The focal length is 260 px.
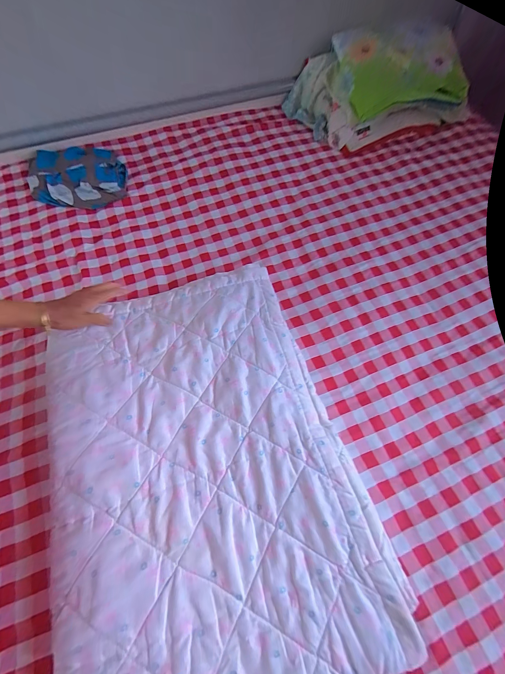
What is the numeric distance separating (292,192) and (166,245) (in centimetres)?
38.8

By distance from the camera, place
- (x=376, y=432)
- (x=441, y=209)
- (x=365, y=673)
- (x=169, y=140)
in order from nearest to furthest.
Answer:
(x=365, y=673) → (x=376, y=432) → (x=441, y=209) → (x=169, y=140)

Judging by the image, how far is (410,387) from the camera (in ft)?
1.799

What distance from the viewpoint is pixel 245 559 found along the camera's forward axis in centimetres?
36.4

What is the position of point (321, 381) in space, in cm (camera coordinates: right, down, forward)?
(14.5, 9.3, 55.1)

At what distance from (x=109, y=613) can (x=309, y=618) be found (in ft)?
0.836

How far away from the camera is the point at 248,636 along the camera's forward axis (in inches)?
13.01

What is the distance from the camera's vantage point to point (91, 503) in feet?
1.226

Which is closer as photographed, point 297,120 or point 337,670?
point 337,670

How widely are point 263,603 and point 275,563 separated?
46 mm

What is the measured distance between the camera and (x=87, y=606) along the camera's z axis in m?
0.329

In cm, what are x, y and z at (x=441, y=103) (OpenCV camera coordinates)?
(57.5, -71.2, 79.4)

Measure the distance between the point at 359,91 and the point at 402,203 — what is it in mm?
342

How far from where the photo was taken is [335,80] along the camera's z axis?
0.778m

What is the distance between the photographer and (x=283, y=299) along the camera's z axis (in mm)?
624

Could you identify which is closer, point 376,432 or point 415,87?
point 376,432

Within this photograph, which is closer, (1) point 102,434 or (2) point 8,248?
(1) point 102,434

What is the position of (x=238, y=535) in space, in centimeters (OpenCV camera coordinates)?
(-2.1, 28.6, 37.5)

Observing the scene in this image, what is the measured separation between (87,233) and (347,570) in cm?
87.7

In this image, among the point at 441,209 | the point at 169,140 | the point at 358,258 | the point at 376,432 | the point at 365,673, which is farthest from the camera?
the point at 169,140

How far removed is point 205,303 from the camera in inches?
20.75

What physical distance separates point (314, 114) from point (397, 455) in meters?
0.994

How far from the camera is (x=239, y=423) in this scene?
440 millimetres
